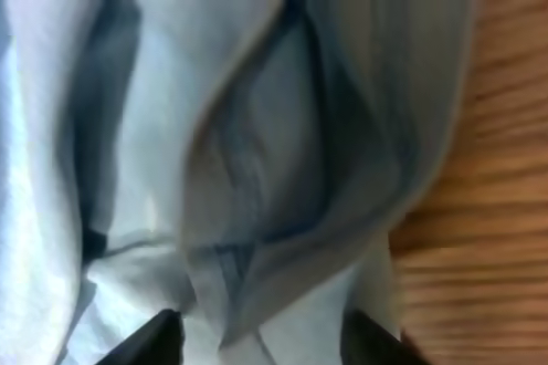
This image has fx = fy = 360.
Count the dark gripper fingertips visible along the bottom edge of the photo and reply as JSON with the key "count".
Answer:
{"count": 2}
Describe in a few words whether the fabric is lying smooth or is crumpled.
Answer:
crumpled, with loose folds
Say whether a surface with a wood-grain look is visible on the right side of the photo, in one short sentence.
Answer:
Yes, a brown wood-grain surface is visible on the right.
What distance is the spot at (132, 166) from the robot's fingertips? Answer in millimetres.
Answer:
67 millimeters in a straight line.
